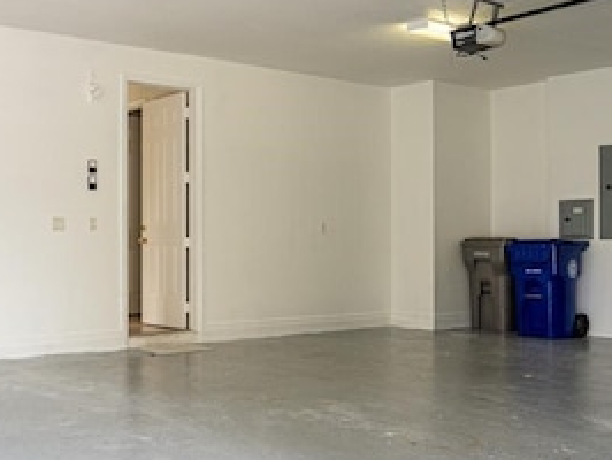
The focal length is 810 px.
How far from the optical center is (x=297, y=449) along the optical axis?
158 inches

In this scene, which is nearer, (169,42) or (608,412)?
(608,412)

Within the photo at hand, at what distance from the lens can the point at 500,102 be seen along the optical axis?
392 inches

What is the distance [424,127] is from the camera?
937 centimetres

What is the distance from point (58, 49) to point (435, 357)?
422 centimetres

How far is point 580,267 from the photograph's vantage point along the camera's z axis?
9.03 metres

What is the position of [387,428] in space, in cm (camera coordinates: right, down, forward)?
(42, 107, 449)

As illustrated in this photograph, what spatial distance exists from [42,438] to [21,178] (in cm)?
313

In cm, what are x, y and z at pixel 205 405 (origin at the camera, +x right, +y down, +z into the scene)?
(-63, 109, 499)

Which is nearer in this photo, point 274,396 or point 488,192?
point 274,396

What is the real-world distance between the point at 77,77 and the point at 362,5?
2.57 m

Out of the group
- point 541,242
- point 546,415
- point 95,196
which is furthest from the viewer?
point 541,242

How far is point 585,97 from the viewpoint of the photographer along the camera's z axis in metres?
8.98

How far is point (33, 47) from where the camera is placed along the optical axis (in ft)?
21.9

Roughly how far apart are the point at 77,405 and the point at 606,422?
305 cm

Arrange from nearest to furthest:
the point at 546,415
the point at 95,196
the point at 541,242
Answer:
the point at 546,415
the point at 95,196
the point at 541,242

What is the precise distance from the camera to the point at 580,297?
9.08m

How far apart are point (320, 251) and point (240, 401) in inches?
157

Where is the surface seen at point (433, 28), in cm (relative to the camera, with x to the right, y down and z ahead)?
(102, -166, 686)

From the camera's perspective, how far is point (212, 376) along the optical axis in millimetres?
6049

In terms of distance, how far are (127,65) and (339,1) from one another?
7.41 ft

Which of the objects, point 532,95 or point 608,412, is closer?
point 608,412

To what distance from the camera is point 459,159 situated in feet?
31.5
